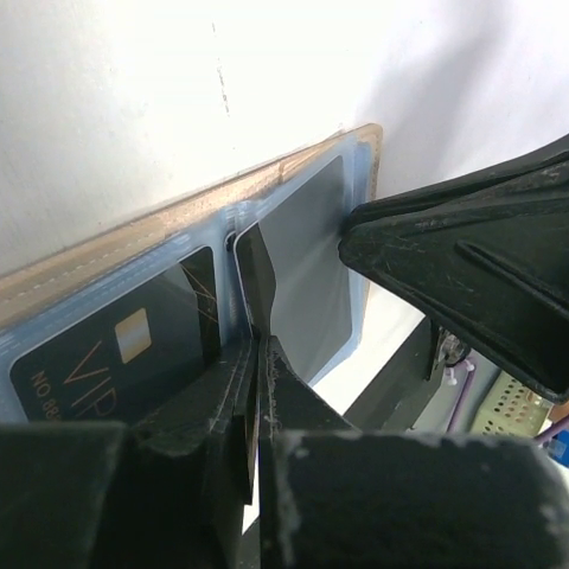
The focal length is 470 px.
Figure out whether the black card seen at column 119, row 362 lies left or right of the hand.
left

